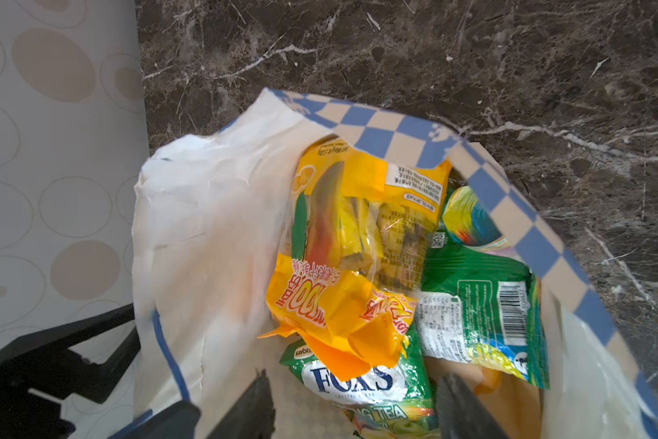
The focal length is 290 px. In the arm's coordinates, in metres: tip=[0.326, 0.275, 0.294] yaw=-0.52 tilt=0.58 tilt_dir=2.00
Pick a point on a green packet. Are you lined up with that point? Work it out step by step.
Green packet: pixel (478, 311)
Spot straight below the gripper: (438, 274)
Offset right in the image ≈ 0.027 m
Offset up in the image ≈ -0.018 m
Image right, in the arm's axes = (cos(yaw), sin(yaw)) = (cos(-0.52), sin(-0.52)) = (0.868, -0.497)
Image up, in the arm's axes = (-sin(yaw), cos(yaw)) = (0.497, 0.868)
Move = offset right × image right + offset up × image up = 0.027 × (0.868, -0.497) + (-0.018) × (0.497, 0.868) = (0.014, -0.029) m
Goal = tip + move = (0.326, 0.275) + (0.014, -0.029) = (0.340, 0.246) m
Distance to move = √(0.014² + (-0.029)²) = 0.032 m
Lined up (within 0.02 m)? 0.032 ≥ 0.02, so no
